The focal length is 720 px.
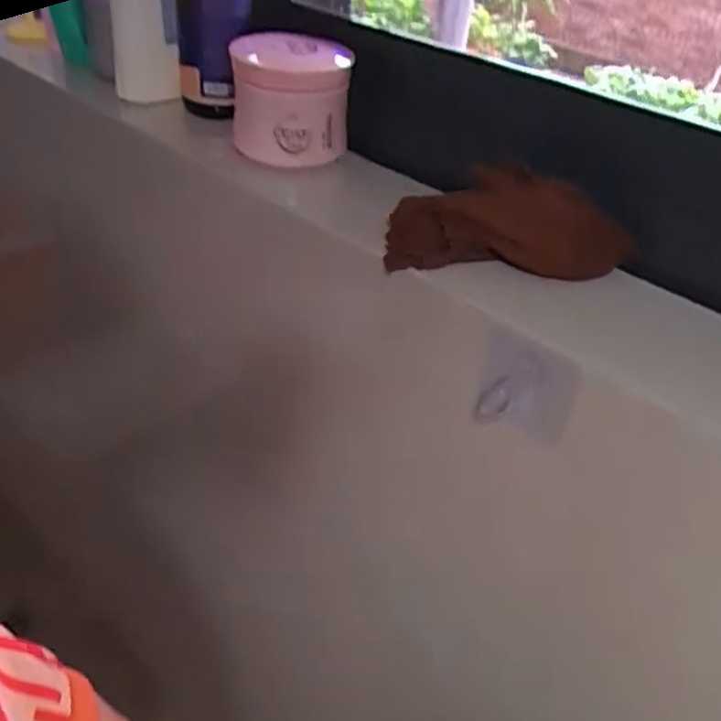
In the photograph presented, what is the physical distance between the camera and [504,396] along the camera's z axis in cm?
49.3

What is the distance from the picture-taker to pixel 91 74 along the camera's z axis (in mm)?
759

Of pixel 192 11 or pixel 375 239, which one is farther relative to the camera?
pixel 192 11

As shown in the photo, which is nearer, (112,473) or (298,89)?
(298,89)

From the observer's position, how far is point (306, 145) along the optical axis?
0.61m

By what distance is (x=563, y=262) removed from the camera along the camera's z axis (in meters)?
0.52

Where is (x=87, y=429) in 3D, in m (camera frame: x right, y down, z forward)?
(-0.749, 0.189, 1.979)

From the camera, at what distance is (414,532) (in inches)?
25.21

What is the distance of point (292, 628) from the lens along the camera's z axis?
101.1 centimetres

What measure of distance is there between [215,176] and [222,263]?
0.587 ft

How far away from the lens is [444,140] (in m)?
0.71

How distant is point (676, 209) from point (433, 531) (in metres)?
0.32

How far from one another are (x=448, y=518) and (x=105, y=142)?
0.53 metres

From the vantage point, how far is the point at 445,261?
50.9 cm

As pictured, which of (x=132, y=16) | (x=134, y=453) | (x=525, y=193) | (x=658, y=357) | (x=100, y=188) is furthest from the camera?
(x=134, y=453)

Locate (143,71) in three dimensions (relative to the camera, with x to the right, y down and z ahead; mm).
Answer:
(-213, -283, 707)

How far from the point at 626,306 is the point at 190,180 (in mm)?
414

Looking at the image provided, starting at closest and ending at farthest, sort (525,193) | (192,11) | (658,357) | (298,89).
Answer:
(658,357) → (525,193) → (298,89) → (192,11)

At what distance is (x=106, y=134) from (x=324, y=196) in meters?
0.30

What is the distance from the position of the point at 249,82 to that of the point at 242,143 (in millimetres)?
89

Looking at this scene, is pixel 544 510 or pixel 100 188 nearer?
pixel 544 510

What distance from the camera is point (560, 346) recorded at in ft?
1.46

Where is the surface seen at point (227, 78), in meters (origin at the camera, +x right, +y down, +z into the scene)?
(-0.118, -0.251, 0.642)
